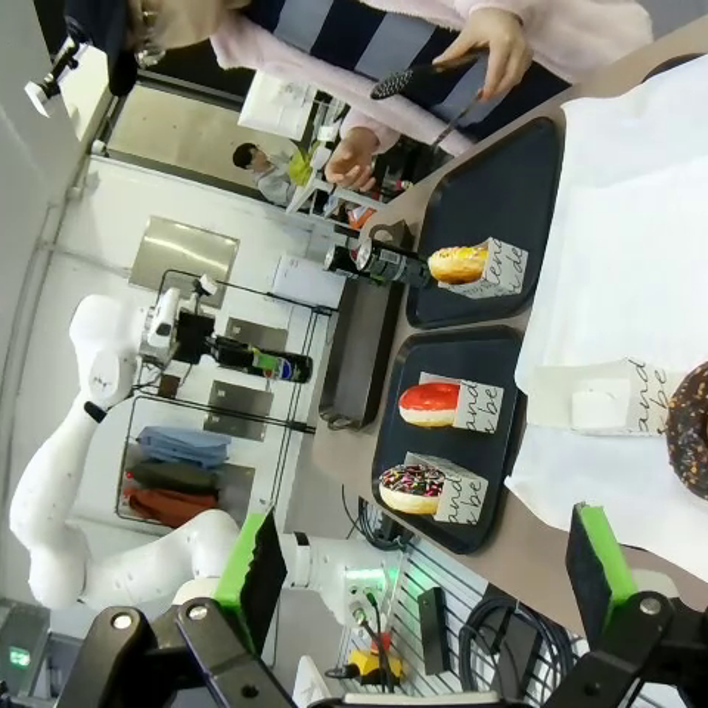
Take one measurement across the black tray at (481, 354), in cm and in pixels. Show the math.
Actual size ≈ 25.8 cm
Edges: (428, 536), (471, 330)
Size in pixels = √((471 - 428)² + (536 - 330)²) = 210 px
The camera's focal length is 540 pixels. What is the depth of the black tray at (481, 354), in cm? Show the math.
Distance = focal length × actual size / size in pixels = 540 × 25.8 / 210 = 66.3 cm
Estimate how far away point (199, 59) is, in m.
3.897
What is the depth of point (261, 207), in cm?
406.1
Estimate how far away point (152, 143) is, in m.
3.861
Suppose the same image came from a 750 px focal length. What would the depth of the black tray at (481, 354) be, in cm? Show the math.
Distance = focal length × actual size / size in pixels = 750 × 25.8 / 210 = 92.1 cm
